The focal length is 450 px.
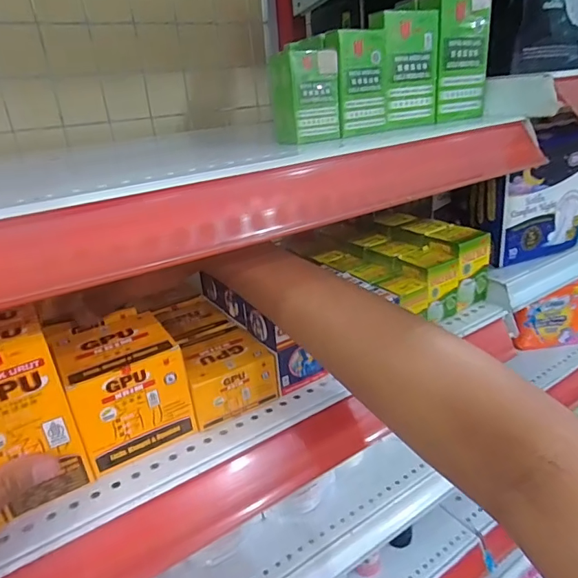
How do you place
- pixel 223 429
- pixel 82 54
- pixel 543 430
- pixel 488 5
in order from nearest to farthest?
pixel 543 430, pixel 223 429, pixel 488 5, pixel 82 54

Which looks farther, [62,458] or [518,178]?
[518,178]

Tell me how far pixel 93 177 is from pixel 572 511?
54.6cm

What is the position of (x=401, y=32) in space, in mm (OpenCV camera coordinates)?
(85, -193, 342)

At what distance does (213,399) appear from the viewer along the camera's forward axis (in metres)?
0.318

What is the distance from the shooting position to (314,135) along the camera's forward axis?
0.331 metres

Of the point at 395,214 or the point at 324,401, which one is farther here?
the point at 395,214

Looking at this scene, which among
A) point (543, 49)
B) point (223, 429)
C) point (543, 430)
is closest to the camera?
point (543, 430)

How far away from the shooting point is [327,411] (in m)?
0.336

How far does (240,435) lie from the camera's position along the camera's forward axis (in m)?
0.320

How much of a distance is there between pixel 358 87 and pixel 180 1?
32.6cm

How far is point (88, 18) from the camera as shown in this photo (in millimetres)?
490

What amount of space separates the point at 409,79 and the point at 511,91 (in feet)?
0.334

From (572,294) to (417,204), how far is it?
0.270m

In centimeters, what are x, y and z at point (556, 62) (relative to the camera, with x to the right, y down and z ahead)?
(26.7, -22.6, 45.3)

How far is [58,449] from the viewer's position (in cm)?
26.8

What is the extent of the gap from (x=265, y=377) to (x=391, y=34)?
27.2 cm

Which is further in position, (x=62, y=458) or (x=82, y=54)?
(x=82, y=54)

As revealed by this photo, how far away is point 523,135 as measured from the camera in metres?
0.381

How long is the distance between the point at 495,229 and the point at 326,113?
0.244m

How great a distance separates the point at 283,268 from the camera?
275mm

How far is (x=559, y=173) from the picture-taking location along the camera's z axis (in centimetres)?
45.5

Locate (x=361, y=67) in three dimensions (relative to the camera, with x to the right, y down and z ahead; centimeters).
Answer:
(5.3, -16.3, 33.3)
